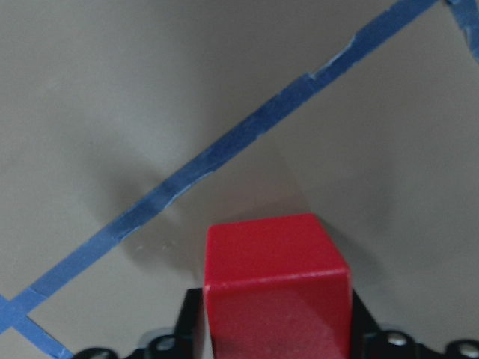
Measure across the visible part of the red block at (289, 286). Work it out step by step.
True span ≈ 4.7 cm
Edge pixels: (204, 286), (350, 286)
Span in pixels = 350 − 204 = 146 px
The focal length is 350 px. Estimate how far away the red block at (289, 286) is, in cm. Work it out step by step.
Depth = focal length × true span ÷ span in pixels = 350 × 4.7 ÷ 146 = 11.3 cm
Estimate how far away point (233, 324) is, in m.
0.11
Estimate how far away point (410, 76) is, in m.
0.14
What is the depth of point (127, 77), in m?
0.14
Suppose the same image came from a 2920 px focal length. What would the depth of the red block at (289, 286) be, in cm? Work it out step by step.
Depth = focal length × true span ÷ span in pixels = 2920 × 4.7 ÷ 146 = 94.0 cm
